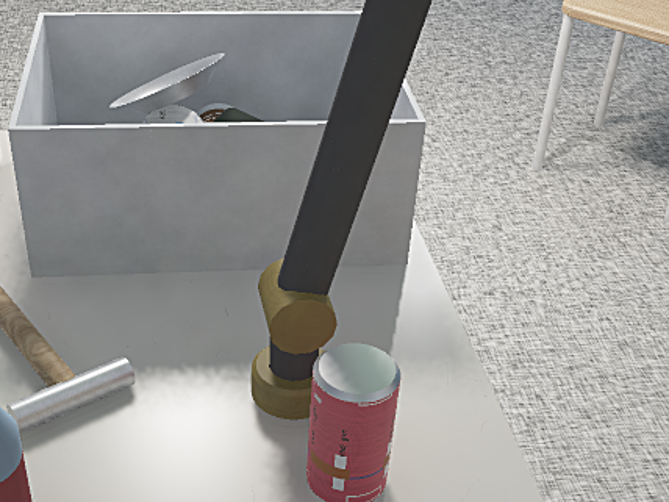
Find the real distance, not the image one, between pixel column 324, row 188 and the can at column 352, row 424. Use cm.

About 17.9 cm.

From where the camera stands, is the can at column 352, row 424 or the plate at column 172, row 91 closer?

The can.

Determine the distance from pixel column 80, row 160 to the plate at column 172, row 91. Use cm.

About 15.3 cm.

what is distance of pixel column 591, row 221 to the camera
Use cm.

About 246.4 cm.

